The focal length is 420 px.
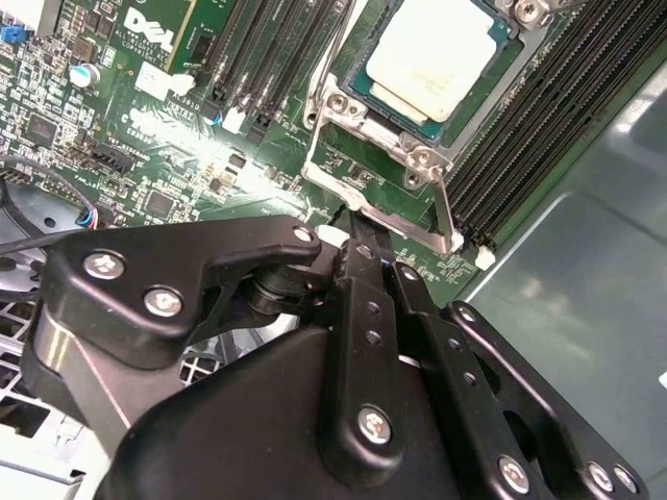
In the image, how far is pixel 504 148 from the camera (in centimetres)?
19.3

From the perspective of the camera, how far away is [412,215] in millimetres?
209

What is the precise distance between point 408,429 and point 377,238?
0.287 feet

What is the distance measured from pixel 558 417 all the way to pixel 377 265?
61 mm

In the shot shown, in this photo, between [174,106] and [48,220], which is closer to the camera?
[174,106]

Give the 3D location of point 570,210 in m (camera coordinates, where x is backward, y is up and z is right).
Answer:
(-0.191, 0.017, 0.112)

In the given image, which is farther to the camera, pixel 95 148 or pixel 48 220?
pixel 48 220

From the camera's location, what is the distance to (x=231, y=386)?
0.064m

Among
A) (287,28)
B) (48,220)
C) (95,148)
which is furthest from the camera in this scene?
(48,220)

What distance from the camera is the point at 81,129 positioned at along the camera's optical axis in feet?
0.597

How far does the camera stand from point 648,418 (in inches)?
4.90

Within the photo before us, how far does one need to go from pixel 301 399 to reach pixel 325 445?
10 millimetres

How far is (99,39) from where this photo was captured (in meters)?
0.167

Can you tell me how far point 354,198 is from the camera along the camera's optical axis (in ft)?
0.546

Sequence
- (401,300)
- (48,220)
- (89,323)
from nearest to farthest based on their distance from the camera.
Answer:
(89,323) < (401,300) < (48,220)

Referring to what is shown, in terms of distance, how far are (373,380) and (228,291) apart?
4.4cm

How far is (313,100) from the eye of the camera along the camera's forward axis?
17.9cm

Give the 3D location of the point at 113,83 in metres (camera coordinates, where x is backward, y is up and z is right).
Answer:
(-0.175, 0.070, -0.093)

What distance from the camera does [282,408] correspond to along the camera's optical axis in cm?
6.5

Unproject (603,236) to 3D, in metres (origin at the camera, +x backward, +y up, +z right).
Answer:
(-0.169, 0.005, 0.112)

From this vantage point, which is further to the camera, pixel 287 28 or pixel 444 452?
pixel 287 28

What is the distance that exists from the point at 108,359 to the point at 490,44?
0.572ft
